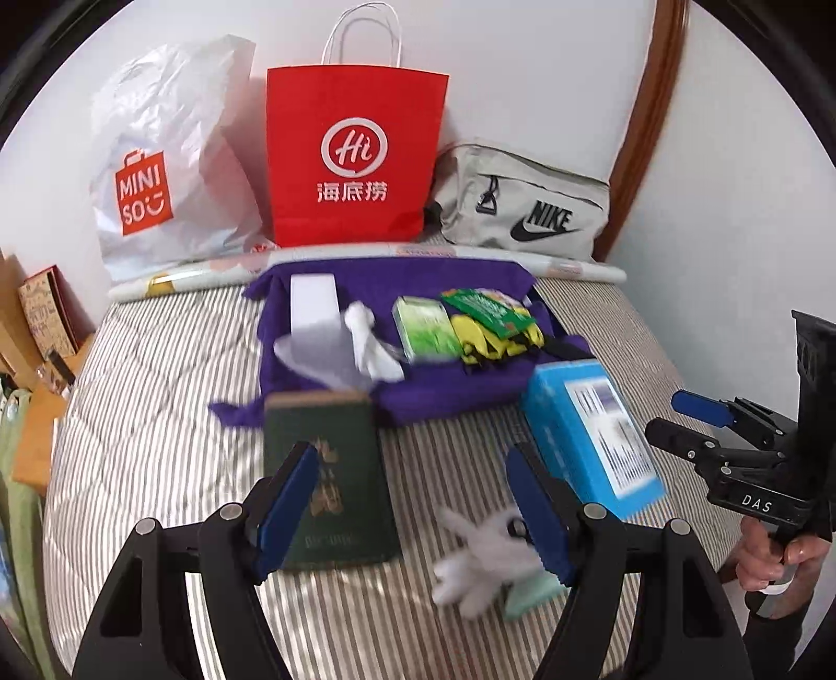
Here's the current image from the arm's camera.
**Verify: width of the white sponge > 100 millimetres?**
no

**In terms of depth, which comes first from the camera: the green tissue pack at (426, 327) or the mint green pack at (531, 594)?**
the mint green pack

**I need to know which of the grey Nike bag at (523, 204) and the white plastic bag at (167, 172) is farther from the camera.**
the grey Nike bag

